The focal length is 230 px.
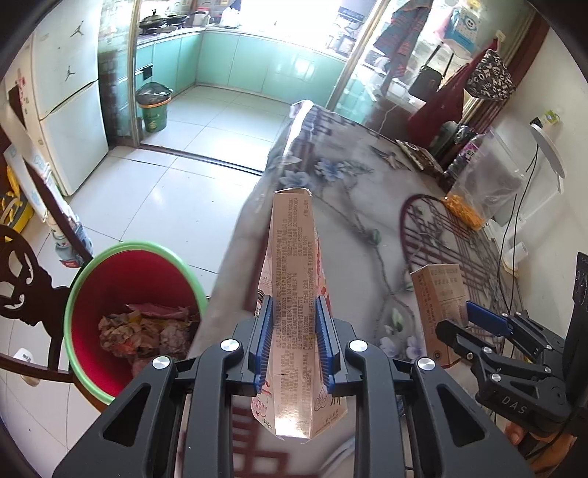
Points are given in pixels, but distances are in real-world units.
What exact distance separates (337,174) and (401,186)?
0.176 meters

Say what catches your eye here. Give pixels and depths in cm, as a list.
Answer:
- bin (132, 254): 28.5 cm

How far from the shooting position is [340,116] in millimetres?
573

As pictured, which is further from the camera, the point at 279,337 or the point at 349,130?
the point at 349,130

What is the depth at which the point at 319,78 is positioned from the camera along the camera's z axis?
1.883 metres

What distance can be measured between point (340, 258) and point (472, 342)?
0.668 feet

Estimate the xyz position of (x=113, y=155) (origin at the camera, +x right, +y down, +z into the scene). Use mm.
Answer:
(-1307, -669, 1136)

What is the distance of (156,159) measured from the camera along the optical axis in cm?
123.3

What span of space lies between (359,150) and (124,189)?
1.311 meters

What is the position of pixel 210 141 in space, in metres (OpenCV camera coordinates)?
(-0.626, -0.791, 1.464)

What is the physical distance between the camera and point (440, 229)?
16.95 inches

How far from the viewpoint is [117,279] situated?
30.1 cm

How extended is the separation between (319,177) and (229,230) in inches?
33.33

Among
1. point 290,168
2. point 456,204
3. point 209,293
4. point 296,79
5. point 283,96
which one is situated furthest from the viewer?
point 283,96

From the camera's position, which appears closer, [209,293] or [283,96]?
[209,293]

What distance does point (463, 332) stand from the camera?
12.0cm

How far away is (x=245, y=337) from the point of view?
3.35 inches

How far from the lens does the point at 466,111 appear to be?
0.778m
